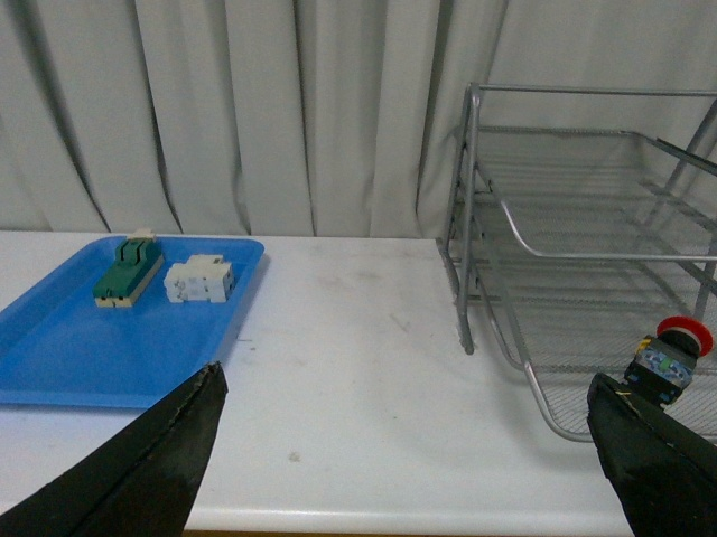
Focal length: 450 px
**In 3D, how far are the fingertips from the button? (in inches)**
11.8 inches.

